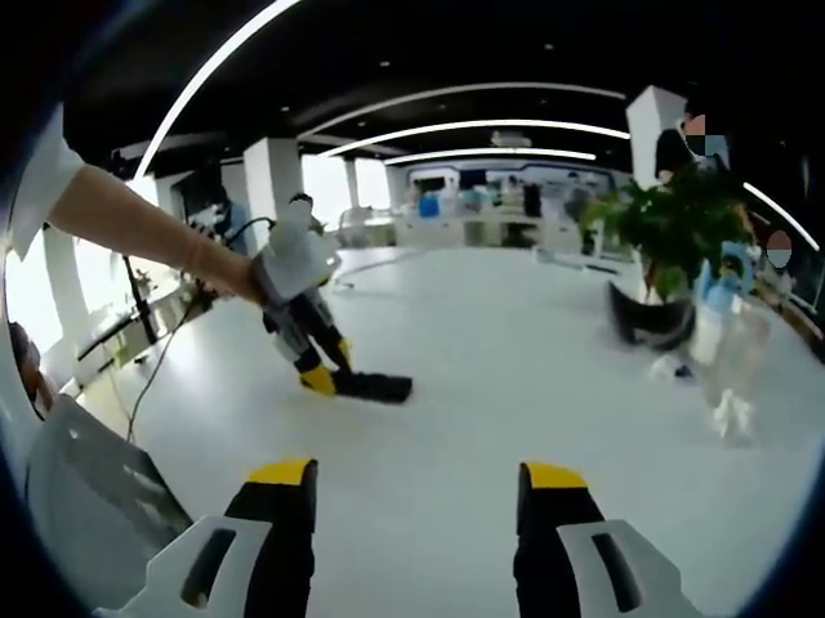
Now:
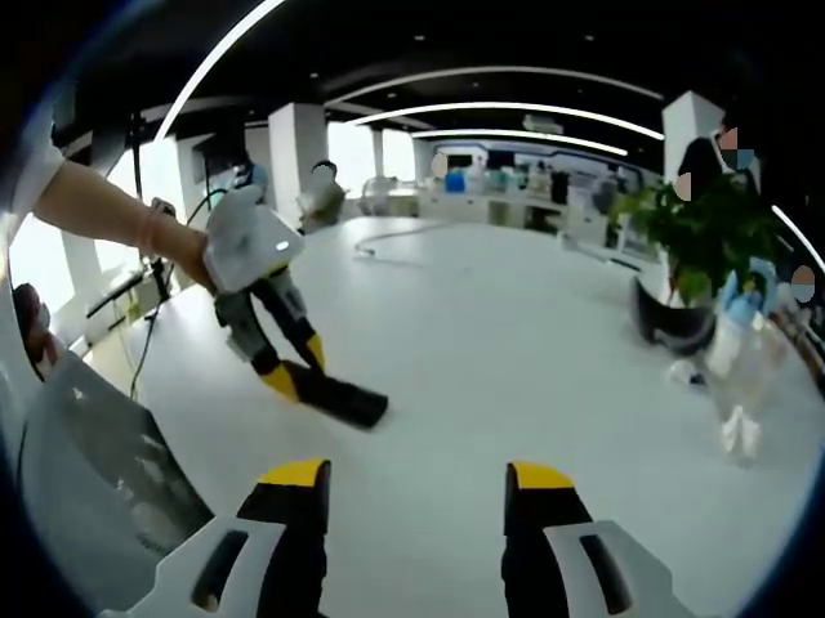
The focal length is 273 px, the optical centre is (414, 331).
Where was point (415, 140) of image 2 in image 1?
[388, 168]
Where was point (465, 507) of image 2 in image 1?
[456, 525]
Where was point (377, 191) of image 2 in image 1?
[353, 222]
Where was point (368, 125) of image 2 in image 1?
[340, 156]
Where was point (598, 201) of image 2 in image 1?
[571, 209]
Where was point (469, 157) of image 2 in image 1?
[442, 180]
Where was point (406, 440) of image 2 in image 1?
[393, 467]
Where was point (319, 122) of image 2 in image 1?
[292, 156]
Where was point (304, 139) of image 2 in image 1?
[279, 174]
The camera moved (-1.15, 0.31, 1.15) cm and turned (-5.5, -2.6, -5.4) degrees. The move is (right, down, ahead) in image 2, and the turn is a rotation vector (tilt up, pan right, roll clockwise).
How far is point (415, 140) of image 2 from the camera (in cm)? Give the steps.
Match in image 1: (388, 168)
Lens distortion: too large to triangulate
Depth by eye ≈ 469.8 cm
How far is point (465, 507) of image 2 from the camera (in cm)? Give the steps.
Match in image 1: (456, 525)
Lens distortion: too large to triangulate
Depth by eye ≈ 16.8 cm
